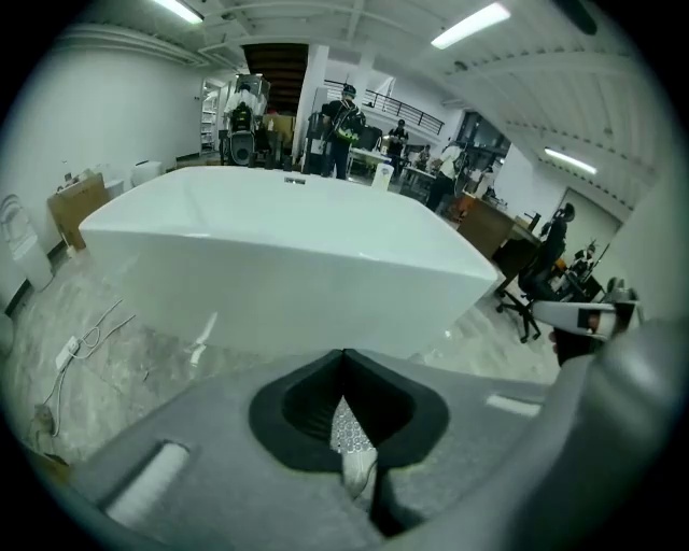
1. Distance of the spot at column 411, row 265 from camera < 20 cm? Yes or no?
No
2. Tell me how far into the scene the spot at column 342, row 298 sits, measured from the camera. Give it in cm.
39.6 cm
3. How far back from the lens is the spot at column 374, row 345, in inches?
23.0 in
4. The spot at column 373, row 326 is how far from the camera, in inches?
19.3 in
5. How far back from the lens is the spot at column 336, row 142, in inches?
81.9 in
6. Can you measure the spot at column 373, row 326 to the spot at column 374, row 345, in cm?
14.8 cm
